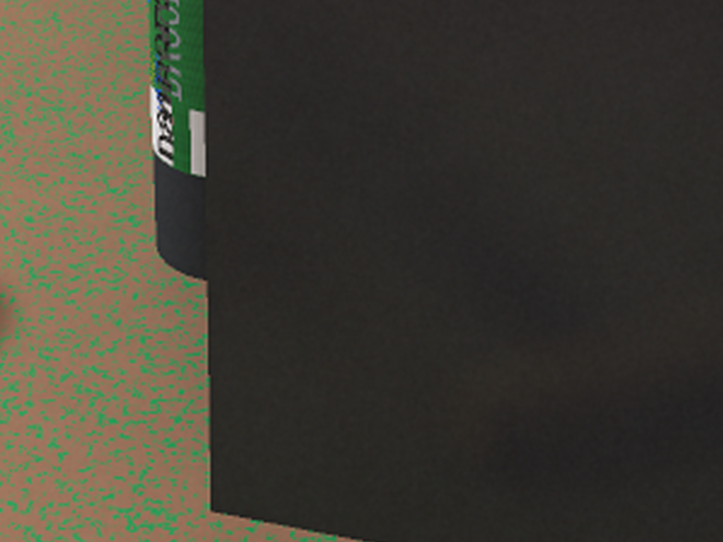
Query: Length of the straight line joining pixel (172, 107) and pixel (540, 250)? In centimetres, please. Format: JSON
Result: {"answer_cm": 19.5}
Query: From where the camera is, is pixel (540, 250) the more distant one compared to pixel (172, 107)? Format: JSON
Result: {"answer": false}
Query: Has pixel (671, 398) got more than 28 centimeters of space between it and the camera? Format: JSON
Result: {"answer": true}
